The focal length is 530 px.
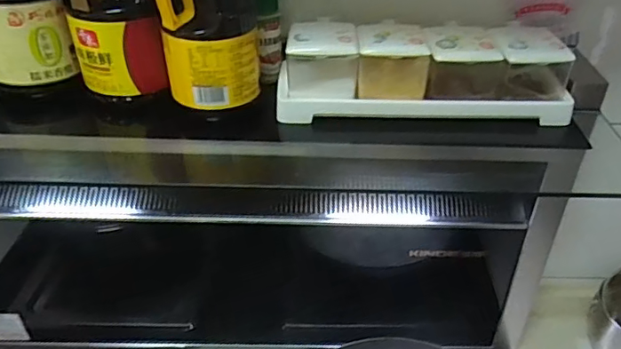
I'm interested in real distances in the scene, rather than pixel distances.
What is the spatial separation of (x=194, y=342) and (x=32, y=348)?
243 millimetres

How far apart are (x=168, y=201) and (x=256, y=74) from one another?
0.830ft

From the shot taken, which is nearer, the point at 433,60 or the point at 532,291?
the point at 433,60

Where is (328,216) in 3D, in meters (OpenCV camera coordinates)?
(0.024, 0.055, 0.699)

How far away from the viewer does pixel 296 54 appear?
1.701 ft

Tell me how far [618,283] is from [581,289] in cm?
6.3

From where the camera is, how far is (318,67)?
52.6 centimetres

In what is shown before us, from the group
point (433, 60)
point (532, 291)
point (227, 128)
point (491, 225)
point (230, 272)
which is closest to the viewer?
point (433, 60)

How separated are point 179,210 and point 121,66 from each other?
22.8cm

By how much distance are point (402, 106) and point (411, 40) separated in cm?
6.8

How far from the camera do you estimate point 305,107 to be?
542 millimetres

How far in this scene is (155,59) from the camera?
0.553 m

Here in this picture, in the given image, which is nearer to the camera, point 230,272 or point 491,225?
point 491,225

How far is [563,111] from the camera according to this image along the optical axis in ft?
1.740

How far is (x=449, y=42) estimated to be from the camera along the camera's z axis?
52.2cm

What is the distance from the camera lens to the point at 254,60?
0.527 m

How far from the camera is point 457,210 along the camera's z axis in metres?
0.697

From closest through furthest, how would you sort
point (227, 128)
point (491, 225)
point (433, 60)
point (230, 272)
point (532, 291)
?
point (433, 60), point (227, 128), point (491, 225), point (532, 291), point (230, 272)

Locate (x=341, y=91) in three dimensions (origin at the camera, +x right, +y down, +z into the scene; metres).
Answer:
(0.032, -0.085, 0.539)

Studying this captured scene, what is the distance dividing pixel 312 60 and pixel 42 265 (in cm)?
68.3

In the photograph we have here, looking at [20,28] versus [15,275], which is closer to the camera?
[20,28]

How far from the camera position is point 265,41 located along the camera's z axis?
0.582m

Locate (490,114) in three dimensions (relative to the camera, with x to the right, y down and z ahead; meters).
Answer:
(0.189, -0.063, 0.537)
